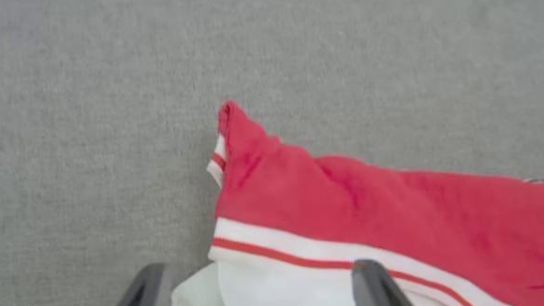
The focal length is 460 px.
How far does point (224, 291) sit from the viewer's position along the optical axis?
0.164 metres

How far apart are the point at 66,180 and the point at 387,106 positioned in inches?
7.10

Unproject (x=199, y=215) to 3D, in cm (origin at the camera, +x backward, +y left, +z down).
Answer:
(-22.4, 3.6, 3.1)

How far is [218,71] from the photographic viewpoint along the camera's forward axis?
0.876ft

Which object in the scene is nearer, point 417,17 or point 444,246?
point 444,246

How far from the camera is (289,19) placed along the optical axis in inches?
11.68

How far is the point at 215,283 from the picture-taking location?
0.179 m

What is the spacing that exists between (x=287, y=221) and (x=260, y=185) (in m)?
0.019

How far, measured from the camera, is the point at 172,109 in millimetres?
250

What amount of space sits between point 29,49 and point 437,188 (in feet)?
0.760

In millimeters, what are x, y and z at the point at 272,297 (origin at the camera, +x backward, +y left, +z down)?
(-167, 0, 54)

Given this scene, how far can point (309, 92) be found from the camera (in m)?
0.269

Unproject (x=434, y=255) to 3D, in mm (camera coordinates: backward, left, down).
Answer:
(-197, -71, 45)

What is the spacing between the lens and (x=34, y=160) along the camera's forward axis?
0.225 metres

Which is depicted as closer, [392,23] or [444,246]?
[444,246]

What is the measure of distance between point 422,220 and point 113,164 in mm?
152

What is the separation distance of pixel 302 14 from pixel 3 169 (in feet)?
0.641

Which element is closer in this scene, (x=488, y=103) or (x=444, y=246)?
(x=444, y=246)

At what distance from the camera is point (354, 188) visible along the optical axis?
20.1cm

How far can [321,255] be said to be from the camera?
0.592ft

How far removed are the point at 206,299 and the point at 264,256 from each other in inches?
1.20
